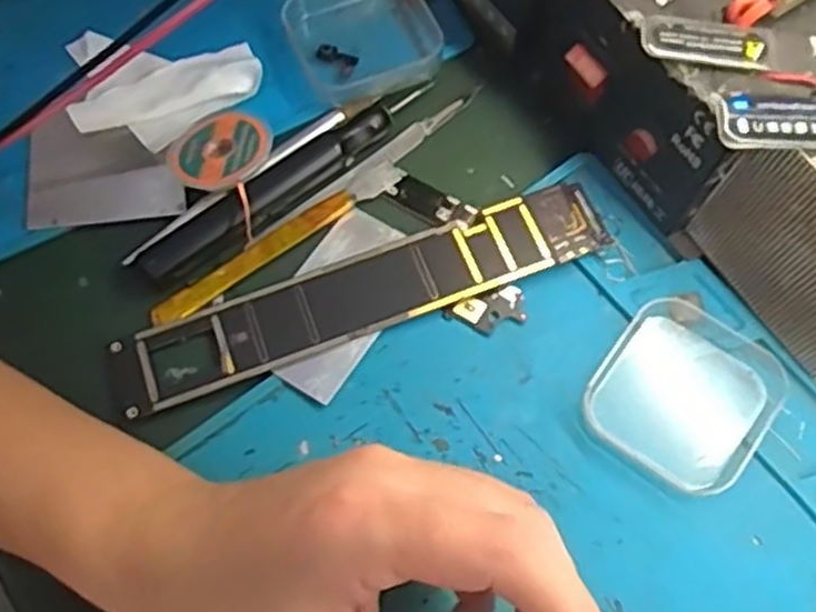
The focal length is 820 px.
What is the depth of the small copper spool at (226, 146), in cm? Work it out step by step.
Opposite edges: (183, 184), (260, 119)
True size: about 4.3 cm
Size in the image = sqrt((260 - 183)^2 + (184 - 119)^2) = 101 px
Depth = focal length * true size / size in the image = 820 * 4.3 / 101 = 34.9 cm
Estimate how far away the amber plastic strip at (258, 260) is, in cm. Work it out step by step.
Opposite edges: (152, 324), (352, 194)
True size: about 10.1 cm
Size in the image = sqrt((352 - 152)^2 + (324 - 194)^2) = 239 px
Depth = focal length * true size / size in the image = 820 * 10.1 / 239 = 34.7 cm
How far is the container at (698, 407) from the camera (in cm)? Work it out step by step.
Opposite edges: (610, 350), (759, 446)
True size: about 7.0 cm
Size in the image = sqrt((759 - 610)^2 + (446 - 350)^2) = 177 px
Depth = focal length * true size / size in the image = 820 * 7.0 / 177 = 32.4 cm
